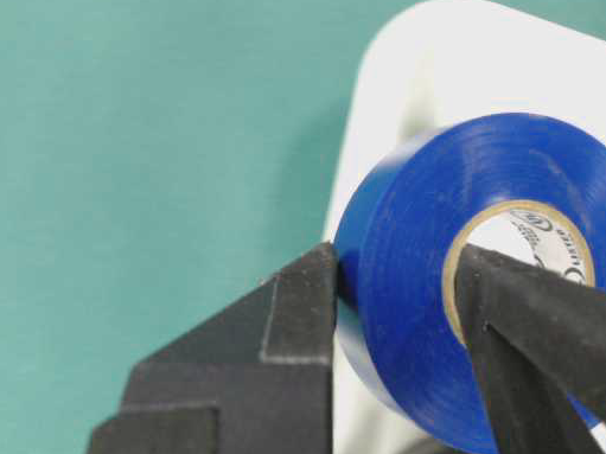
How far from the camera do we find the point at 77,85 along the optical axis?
226 millimetres

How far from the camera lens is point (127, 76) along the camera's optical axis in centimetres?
23.0

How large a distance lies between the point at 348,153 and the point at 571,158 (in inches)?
2.42

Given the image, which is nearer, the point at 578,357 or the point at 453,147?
the point at 578,357

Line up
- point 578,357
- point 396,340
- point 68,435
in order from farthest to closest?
point 68,435
point 396,340
point 578,357

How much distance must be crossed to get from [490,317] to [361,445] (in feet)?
0.34

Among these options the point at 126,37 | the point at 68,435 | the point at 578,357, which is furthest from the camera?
the point at 126,37

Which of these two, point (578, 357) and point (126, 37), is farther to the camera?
point (126, 37)

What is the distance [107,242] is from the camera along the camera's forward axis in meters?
0.22

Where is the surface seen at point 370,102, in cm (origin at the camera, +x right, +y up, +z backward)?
(1.8, 3.3, -20.6)

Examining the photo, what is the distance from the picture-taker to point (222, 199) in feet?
0.76

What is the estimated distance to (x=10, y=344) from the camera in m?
0.21

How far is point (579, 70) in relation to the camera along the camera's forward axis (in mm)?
226

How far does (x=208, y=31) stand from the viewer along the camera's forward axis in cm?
24.0

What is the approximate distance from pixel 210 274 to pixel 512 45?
0.355ft

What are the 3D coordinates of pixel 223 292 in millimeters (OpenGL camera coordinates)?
(-23, -19, -226)

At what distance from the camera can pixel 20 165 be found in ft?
0.71

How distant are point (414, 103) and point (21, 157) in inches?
4.55

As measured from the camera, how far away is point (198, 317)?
0.22 meters

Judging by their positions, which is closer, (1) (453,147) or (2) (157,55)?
(1) (453,147)

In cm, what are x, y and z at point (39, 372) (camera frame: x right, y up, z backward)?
(-7.2, -4.0, -20.7)

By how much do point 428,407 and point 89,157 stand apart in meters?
0.12

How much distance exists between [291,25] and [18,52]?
8.4 cm
